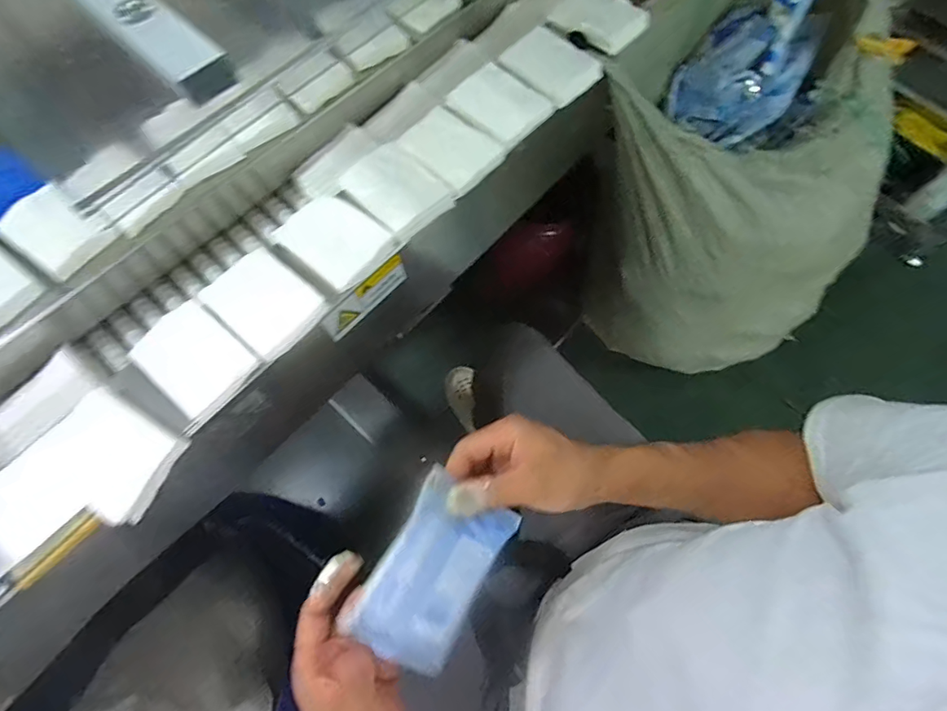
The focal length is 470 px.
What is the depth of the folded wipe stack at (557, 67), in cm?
54.3
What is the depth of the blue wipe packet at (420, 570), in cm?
36.7
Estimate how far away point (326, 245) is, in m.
0.462
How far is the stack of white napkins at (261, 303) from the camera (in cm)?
44.8
